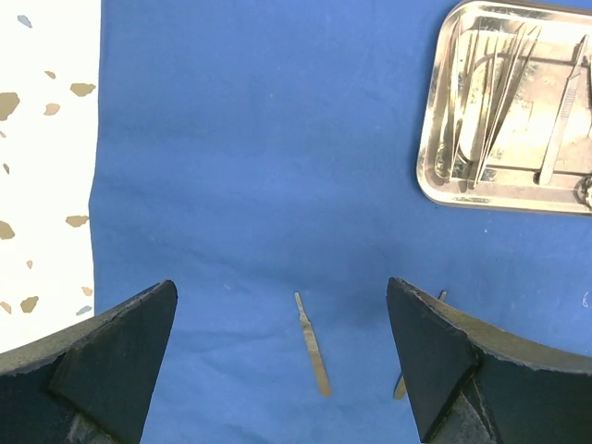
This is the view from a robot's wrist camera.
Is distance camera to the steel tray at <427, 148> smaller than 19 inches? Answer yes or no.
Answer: yes
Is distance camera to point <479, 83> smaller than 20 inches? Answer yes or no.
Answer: yes
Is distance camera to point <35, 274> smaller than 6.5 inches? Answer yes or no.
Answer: no
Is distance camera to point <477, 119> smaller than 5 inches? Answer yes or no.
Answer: no
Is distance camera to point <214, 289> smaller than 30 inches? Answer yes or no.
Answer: yes
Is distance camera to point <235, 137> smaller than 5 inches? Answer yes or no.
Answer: no
